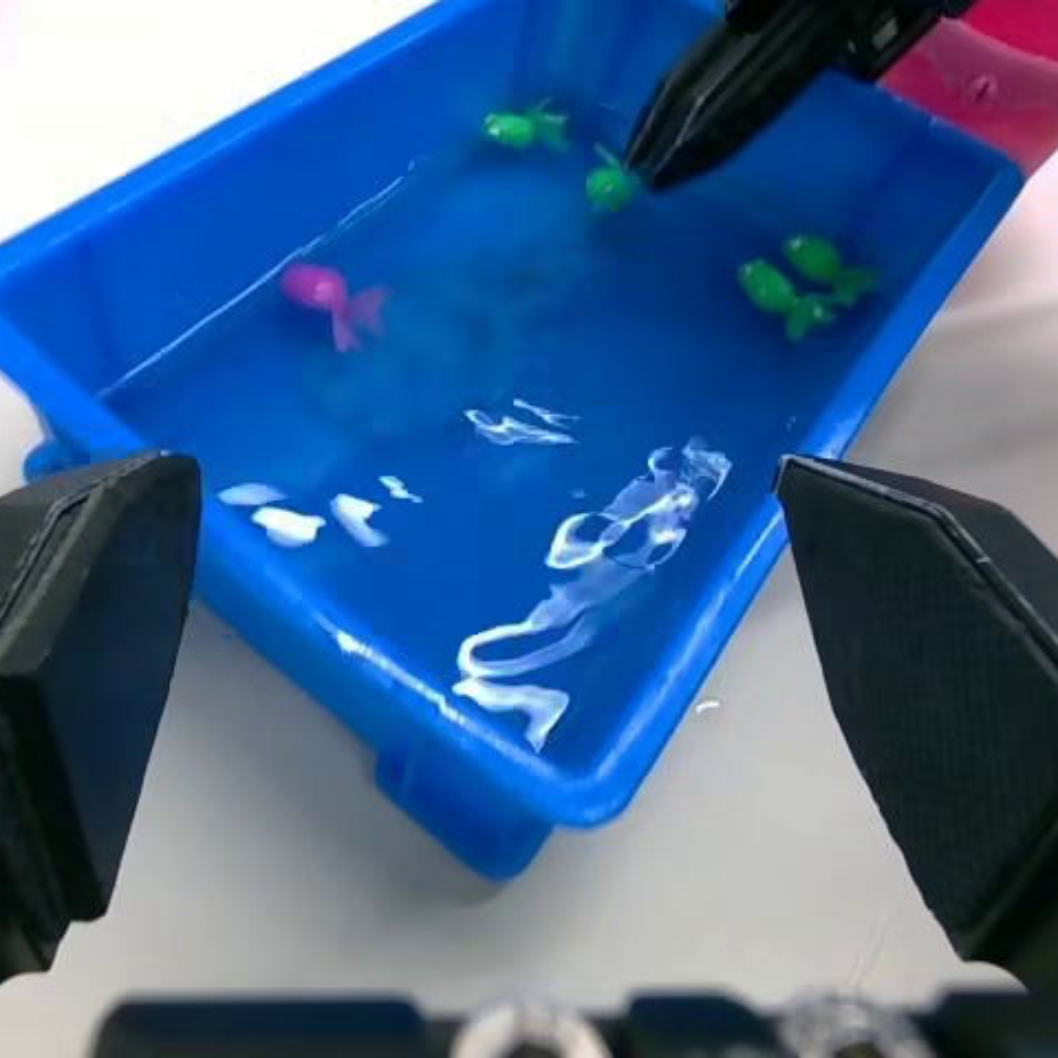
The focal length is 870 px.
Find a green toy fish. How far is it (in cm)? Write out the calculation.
Pixel: (768, 287)
Endpoints: (753, 262), (815, 325)
Apparent size = √((815 - 753)² + (325 - 262)²) = 88 px
Actual size ≈ 3.2 cm
Distance from the camera = focal length × actual size / apparent size = 870 × 3.2 / 88 = 31.6 cm
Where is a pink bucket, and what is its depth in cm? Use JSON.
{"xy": [1028, 71], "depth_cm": 29.8}
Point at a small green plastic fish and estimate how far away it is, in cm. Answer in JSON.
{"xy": [538, 126], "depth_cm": 34.9}
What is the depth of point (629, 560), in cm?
25.2
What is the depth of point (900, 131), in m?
0.30
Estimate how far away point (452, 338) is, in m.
0.29
